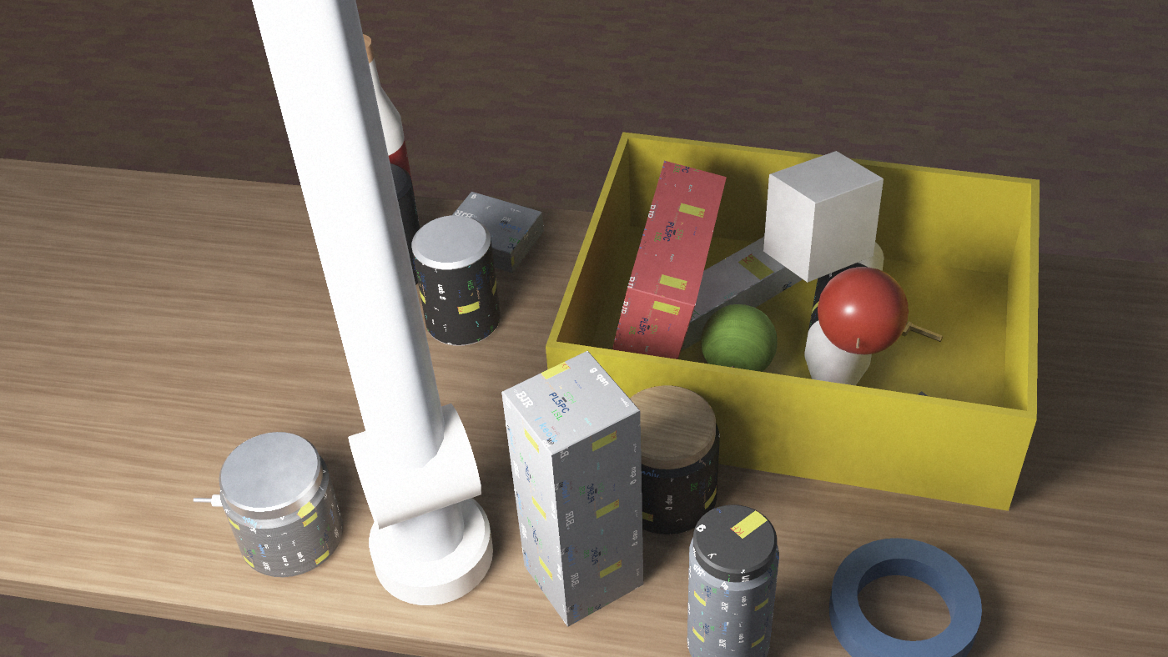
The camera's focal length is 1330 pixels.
Query: camera distance: the jar at (280, 504) less than the surface at (438, 320)?
Result: yes
Query: How much more distant from the viewpoint is the surface at (158, 271) than the box at (670, 262)?
Result: ~0.220 m
Query: Range to the surface at (640, 280)?
Result: ~1.153 m
Query: How distant is the jar at (280, 504) from the box at (670, 262)?
Result: ~0.390 m
Query: I'm trying to tell which is farther from the camera, the surface at (439, 476) or the surface at (1145, 366).
Result: the surface at (1145, 366)
